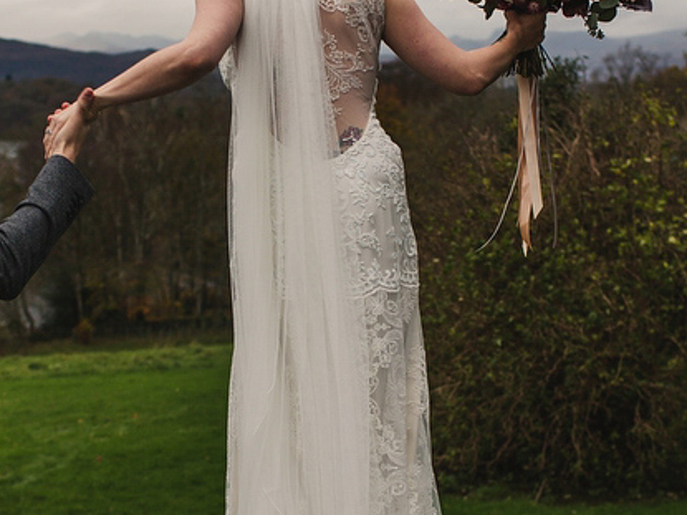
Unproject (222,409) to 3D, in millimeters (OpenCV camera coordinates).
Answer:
(-1323, 1664, 12156)

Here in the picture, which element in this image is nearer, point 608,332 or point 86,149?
point 608,332

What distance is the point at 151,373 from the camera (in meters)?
16.0

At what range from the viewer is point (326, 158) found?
9.38 feet

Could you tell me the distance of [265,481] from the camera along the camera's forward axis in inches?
111

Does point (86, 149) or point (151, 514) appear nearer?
point (151, 514)

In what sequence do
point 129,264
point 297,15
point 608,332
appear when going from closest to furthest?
1. point 297,15
2. point 608,332
3. point 129,264

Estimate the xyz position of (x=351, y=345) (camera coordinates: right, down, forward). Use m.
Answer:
(0.02, 0.22, 2.85)

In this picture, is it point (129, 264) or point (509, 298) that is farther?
point (129, 264)

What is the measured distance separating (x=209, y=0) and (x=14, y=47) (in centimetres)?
4272

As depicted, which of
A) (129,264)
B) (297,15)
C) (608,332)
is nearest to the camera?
(297,15)

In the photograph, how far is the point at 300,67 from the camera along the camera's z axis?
9.26 feet

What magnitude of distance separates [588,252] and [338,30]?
517 cm

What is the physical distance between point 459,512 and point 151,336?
57.9 feet

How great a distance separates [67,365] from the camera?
17.5m

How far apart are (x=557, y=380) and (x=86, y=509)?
355cm

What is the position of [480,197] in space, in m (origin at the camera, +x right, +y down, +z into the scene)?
(1.00, -0.43, 8.30)

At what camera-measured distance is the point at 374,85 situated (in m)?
3.10

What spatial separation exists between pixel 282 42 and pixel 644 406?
6.05m

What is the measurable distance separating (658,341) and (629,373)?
14.5 inches

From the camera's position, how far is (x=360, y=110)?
2.98m

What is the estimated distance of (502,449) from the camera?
829 cm

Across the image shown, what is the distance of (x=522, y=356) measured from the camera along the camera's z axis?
7.92m
